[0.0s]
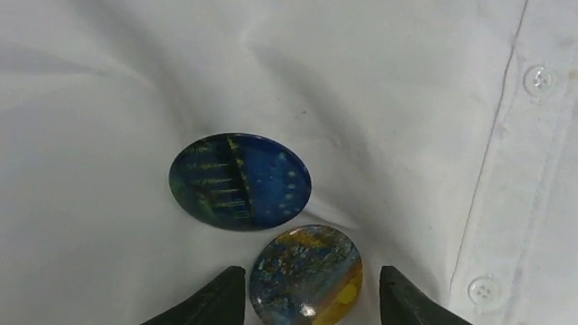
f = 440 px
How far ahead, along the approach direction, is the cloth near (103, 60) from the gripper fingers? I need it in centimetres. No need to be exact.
3 cm.

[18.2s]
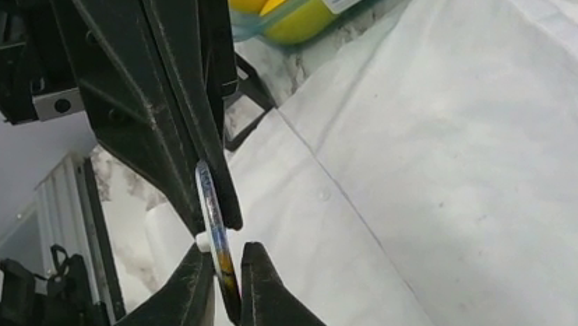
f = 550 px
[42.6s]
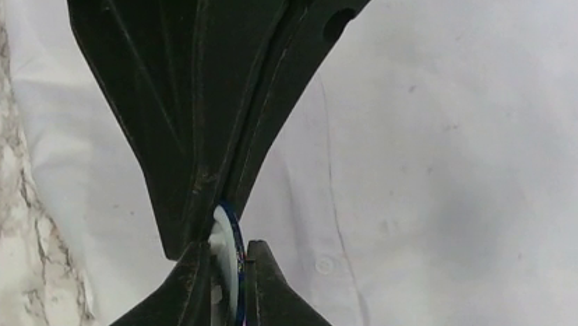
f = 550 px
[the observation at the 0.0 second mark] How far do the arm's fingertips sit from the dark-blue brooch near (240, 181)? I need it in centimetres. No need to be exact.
4 cm.

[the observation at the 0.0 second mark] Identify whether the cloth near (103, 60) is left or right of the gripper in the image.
Left.

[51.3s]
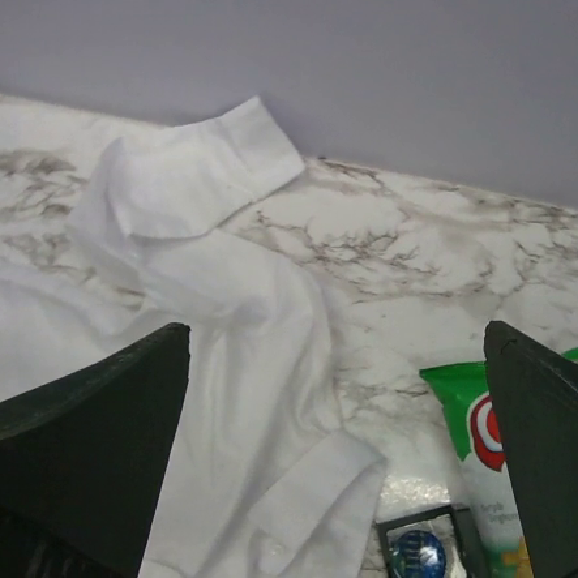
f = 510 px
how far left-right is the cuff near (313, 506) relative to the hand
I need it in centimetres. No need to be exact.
3 cm left.

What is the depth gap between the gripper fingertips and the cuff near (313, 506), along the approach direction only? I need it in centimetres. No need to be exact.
3 cm.

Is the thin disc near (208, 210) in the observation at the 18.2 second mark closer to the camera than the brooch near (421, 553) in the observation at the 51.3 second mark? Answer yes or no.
Yes.

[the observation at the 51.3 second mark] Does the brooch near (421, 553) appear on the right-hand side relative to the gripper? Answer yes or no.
Yes.

